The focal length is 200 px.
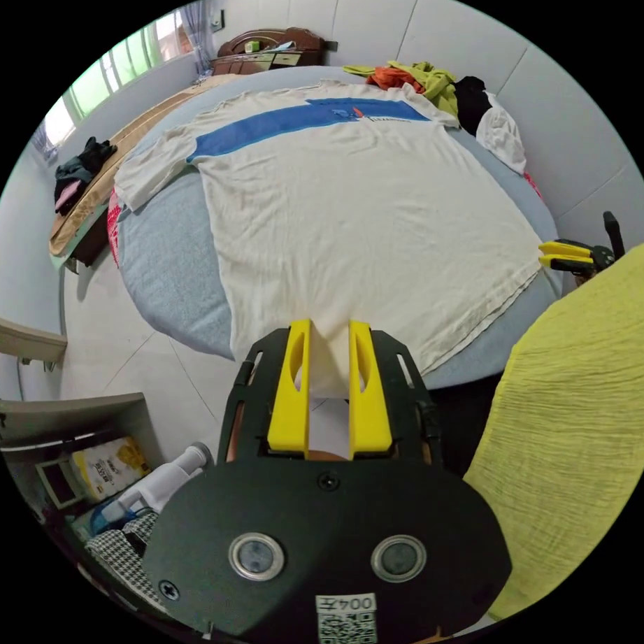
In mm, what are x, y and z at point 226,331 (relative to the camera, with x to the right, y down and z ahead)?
(-95, 9, 184)

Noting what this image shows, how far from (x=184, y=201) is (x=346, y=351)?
30.4cm

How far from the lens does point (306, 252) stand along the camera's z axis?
20.4cm

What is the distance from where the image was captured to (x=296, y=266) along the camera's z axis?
0.656 ft

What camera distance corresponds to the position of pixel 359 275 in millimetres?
202

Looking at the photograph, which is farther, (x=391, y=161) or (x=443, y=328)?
(x=391, y=161)

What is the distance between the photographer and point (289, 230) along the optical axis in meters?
0.209

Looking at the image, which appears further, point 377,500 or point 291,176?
point 291,176

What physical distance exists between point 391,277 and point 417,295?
35mm

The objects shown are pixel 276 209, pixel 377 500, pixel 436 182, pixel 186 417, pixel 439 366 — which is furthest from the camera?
pixel 186 417

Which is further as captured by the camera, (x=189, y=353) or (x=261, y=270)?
(x=189, y=353)

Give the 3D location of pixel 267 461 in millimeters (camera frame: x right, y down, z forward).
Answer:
(-17, 41, 49)

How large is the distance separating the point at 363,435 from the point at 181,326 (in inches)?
8.25

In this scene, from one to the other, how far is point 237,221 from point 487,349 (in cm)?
35.0

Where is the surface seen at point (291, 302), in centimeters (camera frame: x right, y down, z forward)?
(-2.9, -1.9, 19.1)

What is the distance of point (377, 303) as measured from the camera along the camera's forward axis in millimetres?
197

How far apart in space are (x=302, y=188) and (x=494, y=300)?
29.8 cm

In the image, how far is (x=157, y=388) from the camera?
3.009ft

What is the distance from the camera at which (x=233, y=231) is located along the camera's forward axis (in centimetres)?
20.5

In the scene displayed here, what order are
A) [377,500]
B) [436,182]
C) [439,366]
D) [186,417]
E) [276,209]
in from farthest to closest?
[186,417]
[436,182]
[276,209]
[439,366]
[377,500]

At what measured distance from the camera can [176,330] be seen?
18.4cm

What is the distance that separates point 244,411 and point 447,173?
452 millimetres

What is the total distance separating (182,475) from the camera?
1.933 feet
